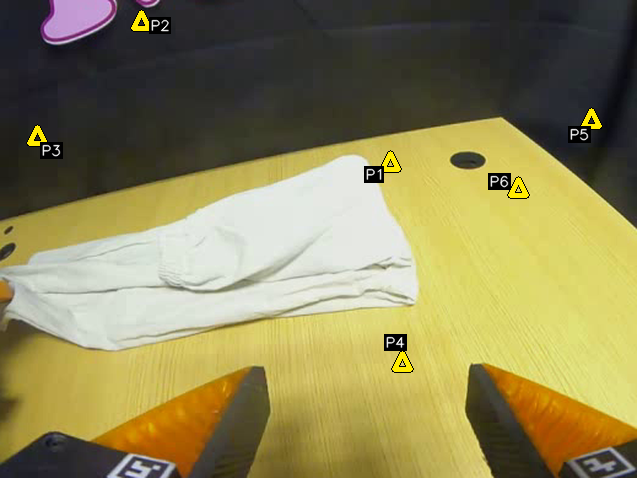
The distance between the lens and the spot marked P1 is 60.8 centimeters.
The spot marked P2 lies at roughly 43.2 centimeters from the camera.
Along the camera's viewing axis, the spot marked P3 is 55.1 centimeters out.
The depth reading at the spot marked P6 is 49.5 centimeters.
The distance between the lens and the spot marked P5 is 61.7 centimeters.
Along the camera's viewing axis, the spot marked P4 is 32.9 centimeters out.
